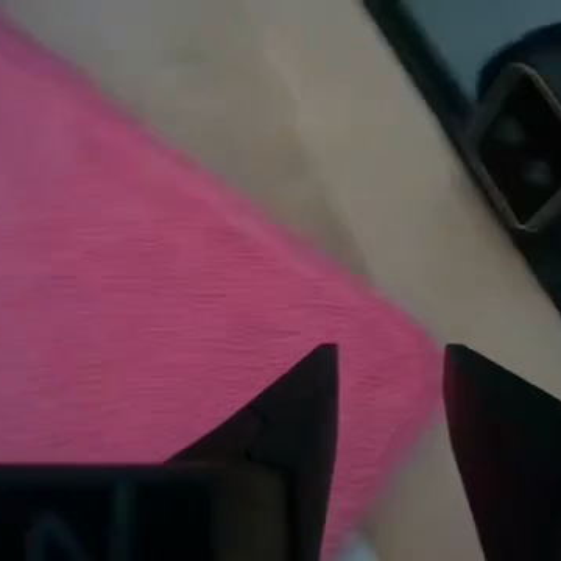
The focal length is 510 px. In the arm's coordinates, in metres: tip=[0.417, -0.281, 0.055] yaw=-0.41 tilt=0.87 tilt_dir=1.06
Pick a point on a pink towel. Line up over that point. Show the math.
Pink towel: at (89, 303)
Spot straight below the gripper: (367, 434)
Gap right in the image ≈ -0.092 m
Gap up in the image ≈ 0.039 m
Image right, in the arm's axes = (cos(yaw), sin(yaw)) = (cos(-0.41), sin(-0.41)) = (0.917, -0.399)
Image up, in the arm's axes = (-sin(yaw), cos(yaw)) = (0.399, 0.917)
Move = gap right × image right + gap up × image up = -0.092 × (0.917, -0.399) + 0.039 × (0.399, 0.917) = (-0.069, 0.072) m
Target = tip + move = (0.417, -0.281) + (-0.069, 0.072) = (0.348, -0.209) m
Length of the move = √((-0.069)² + 0.072²) = 0.100 m
Lined up to begin with (within 0.02 m)? 0.100 ≥ 0.02, so no
